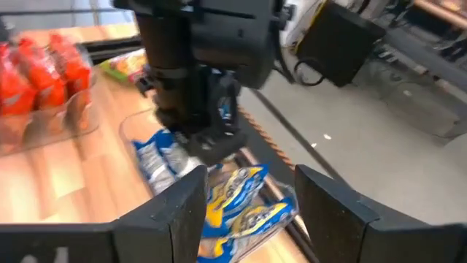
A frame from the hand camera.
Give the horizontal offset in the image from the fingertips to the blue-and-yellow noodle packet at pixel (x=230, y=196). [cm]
left by 1.3
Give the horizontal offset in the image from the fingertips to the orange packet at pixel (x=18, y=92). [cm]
left by 33.1
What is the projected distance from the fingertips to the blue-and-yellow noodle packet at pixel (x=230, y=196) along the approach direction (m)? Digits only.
0.214
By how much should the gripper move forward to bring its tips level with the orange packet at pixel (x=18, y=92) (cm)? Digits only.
25.4
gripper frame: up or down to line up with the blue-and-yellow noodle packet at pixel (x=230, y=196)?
down
